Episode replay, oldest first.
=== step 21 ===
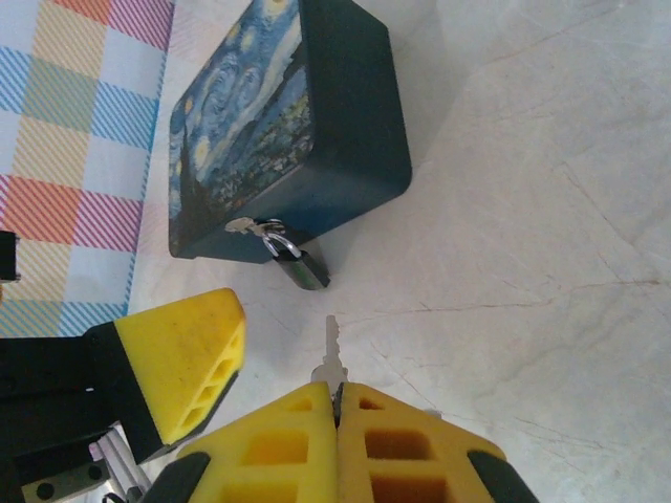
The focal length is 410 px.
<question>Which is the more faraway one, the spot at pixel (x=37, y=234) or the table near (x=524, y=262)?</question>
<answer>The spot at pixel (x=37, y=234).</answer>
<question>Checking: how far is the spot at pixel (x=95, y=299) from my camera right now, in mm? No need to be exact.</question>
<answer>659 millimetres.</answer>
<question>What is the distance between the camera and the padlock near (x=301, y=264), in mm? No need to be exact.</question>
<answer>258 millimetres.</answer>
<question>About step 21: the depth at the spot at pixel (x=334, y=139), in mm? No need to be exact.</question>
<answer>190 millimetres.</answer>
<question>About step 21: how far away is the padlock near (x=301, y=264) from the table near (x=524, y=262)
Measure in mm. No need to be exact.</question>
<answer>130 millimetres.</answer>
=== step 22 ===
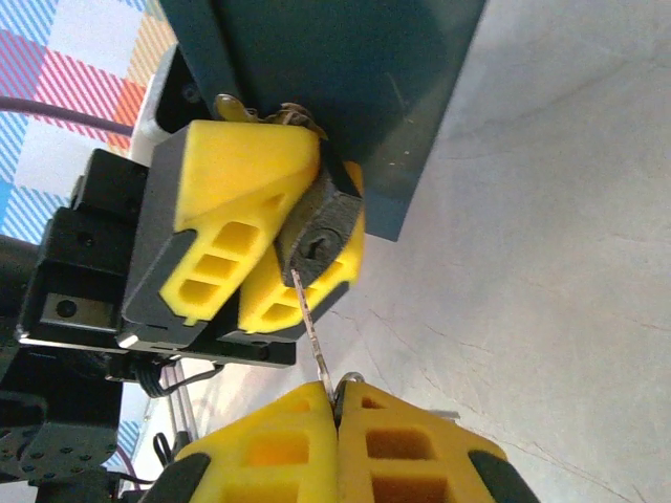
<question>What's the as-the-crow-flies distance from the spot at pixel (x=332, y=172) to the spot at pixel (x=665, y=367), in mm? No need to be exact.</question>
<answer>117 millimetres.</answer>
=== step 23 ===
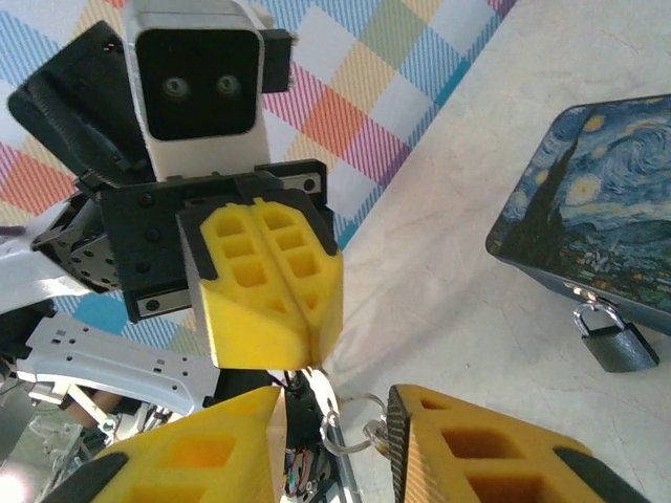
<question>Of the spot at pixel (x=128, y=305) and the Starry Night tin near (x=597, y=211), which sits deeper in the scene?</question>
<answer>The Starry Night tin near (x=597, y=211).</answer>
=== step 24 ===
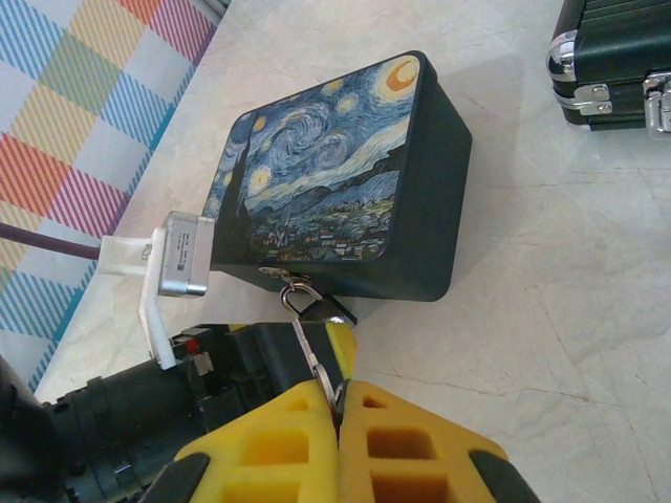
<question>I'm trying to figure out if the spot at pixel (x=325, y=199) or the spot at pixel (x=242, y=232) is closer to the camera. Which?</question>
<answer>The spot at pixel (x=325, y=199).</answer>
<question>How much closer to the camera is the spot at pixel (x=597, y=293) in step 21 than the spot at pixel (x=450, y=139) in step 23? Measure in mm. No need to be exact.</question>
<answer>439 millimetres.</answer>
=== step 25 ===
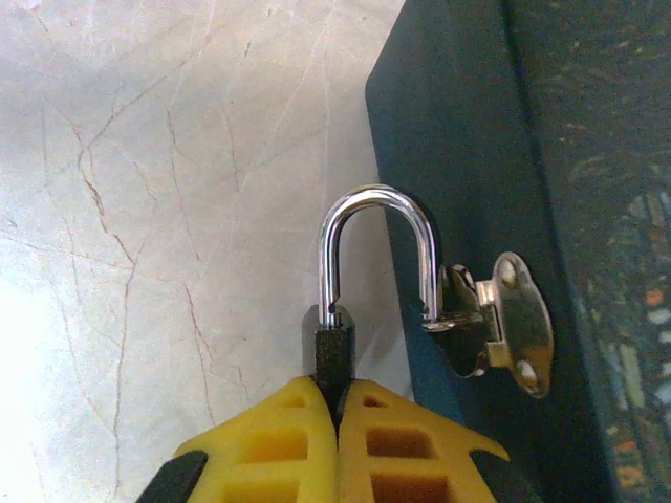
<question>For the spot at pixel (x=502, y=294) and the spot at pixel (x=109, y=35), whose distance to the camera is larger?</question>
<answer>The spot at pixel (x=109, y=35).</answer>
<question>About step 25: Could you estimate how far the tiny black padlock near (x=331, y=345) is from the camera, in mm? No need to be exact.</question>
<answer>89 millimetres.</answer>
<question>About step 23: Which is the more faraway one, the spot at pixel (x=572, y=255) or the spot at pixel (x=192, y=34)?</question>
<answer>The spot at pixel (x=572, y=255).</answer>
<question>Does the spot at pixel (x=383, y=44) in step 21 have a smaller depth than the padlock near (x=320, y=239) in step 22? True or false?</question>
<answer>False.</answer>
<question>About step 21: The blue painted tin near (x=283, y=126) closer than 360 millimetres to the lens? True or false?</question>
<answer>True.</answer>
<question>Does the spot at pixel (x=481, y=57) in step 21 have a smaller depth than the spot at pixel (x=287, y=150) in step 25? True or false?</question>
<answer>False.</answer>
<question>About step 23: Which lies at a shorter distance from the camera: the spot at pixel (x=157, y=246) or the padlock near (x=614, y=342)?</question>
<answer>The spot at pixel (x=157, y=246).</answer>
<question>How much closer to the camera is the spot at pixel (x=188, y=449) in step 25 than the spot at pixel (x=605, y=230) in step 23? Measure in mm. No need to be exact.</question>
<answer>175 millimetres.</answer>
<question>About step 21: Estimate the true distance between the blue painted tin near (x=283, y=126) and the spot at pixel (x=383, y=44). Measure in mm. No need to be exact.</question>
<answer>99 millimetres.</answer>
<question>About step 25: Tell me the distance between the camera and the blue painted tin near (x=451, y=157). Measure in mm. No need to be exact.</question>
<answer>81 millimetres.</answer>
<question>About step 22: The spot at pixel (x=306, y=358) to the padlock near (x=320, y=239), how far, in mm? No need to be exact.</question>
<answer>209 millimetres.</answer>
